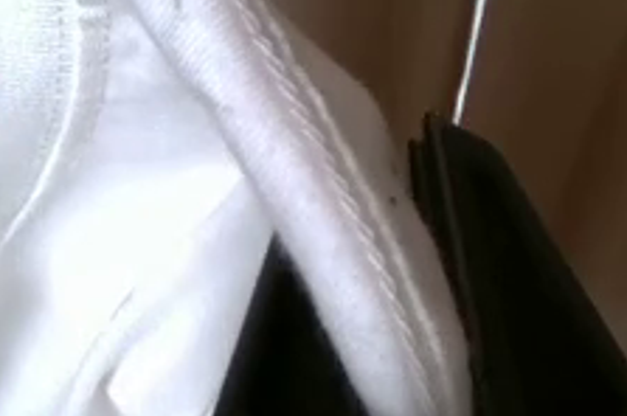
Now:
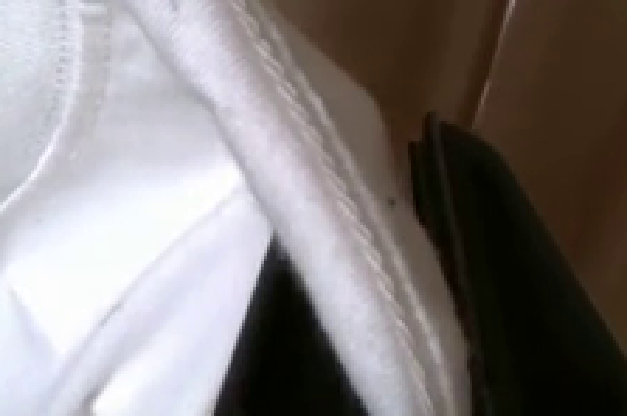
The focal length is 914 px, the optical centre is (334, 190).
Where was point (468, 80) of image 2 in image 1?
[442, 82]
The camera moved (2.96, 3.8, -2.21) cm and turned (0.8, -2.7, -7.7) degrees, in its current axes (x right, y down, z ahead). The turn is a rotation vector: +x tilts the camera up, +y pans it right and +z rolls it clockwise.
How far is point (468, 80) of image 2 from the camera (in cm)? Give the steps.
Same point in image 1: (442, 82)
Lens distortion: small
With the camera's turn undone = (442, 82) rotated by (-0.8, 2.7, 7.7) degrees = (498, 113)
Disparity in y = 113 - 80 = 33 px
Pixels from centre = 113 - 190 = -77 px
Depth = (focal length * move down - pixels from centre * move ahead) / disparity = (914 * 3.8 - (-77) * (-2.21)) / 33 = (3473.2 - 170.17) / 33 = 3303.03 / 33 = 100.1 cm
